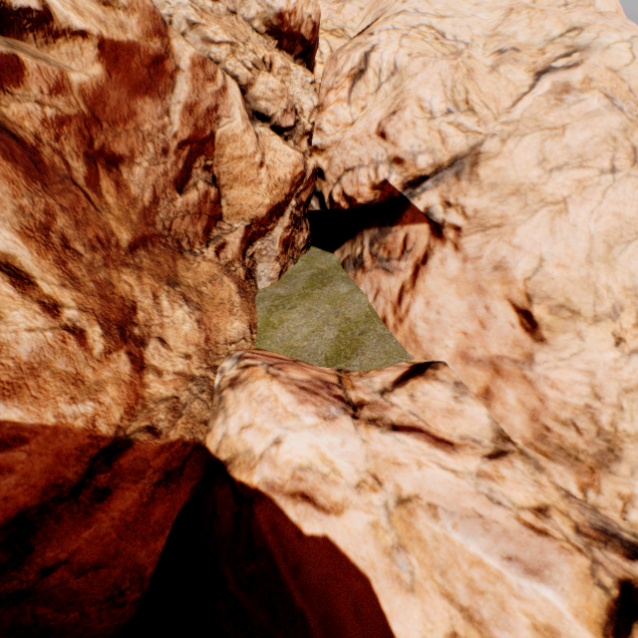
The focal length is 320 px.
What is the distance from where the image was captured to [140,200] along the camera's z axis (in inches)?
300

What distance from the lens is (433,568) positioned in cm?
647

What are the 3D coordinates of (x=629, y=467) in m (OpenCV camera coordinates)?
(6.39, 3.05, 6.57)

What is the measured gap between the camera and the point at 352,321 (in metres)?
12.5

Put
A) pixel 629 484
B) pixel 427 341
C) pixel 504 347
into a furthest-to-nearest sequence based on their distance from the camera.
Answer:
pixel 427 341
pixel 504 347
pixel 629 484

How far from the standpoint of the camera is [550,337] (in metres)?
7.73

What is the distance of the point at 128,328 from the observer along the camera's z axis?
645 cm

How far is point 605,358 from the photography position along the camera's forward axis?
7.09 m

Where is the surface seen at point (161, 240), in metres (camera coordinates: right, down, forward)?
(-4.21, -2.10, 8.55)

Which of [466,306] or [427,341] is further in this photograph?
[427,341]

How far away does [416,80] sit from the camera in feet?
35.8

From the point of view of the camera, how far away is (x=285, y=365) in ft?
31.5

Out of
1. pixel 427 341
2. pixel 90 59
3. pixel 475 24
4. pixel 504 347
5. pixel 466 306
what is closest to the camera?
pixel 90 59

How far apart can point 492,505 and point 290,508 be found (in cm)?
437

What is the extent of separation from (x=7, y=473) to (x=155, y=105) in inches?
306

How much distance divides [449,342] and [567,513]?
4.74 metres

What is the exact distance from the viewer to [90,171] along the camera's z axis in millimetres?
6211

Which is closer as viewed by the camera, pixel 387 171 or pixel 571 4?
pixel 387 171

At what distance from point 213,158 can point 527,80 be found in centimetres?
1001

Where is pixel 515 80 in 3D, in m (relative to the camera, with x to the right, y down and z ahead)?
(6.20, -7.52, 10.05)

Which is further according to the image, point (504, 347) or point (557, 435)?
point (504, 347)

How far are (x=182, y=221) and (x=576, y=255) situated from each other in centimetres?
1053

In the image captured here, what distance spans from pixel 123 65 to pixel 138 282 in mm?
4320
